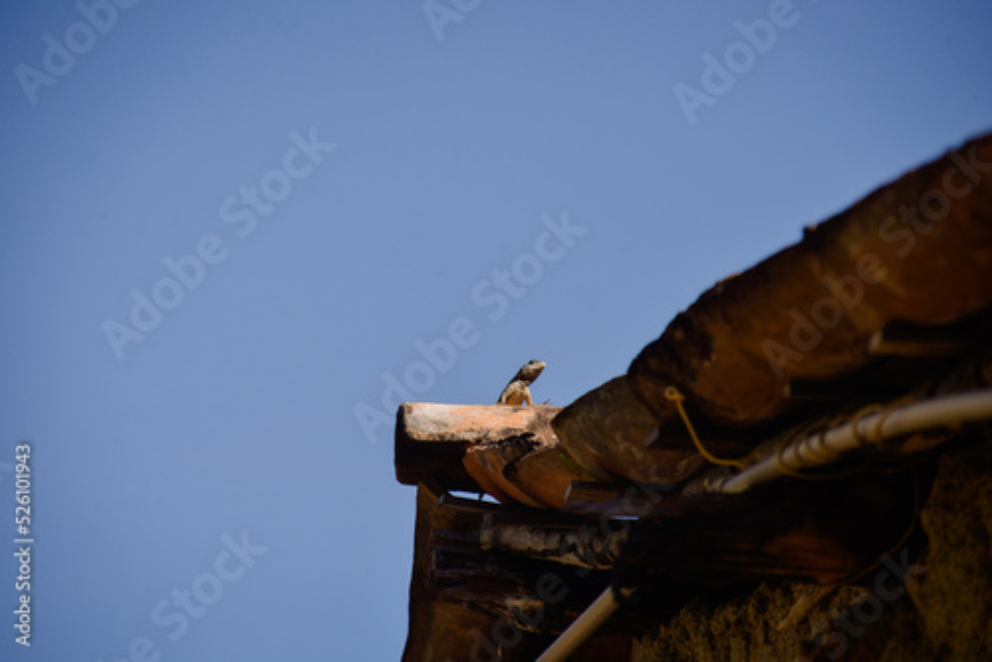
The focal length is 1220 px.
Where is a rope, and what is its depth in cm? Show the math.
Position in the image: (693, 431)
Endpoints: (665, 389), (739, 468)
Apparent size = √((739 − 665)² + (468 − 389)²) = 108 px
Physical size ≈ 14.0 cm
Distance from the camera = focal length × physical size ÷ apparent size = 1220 × 14.0 ÷ 108 = 158.1 cm
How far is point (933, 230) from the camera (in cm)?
126.5
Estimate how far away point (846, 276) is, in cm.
133.8
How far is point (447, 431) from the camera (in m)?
2.248
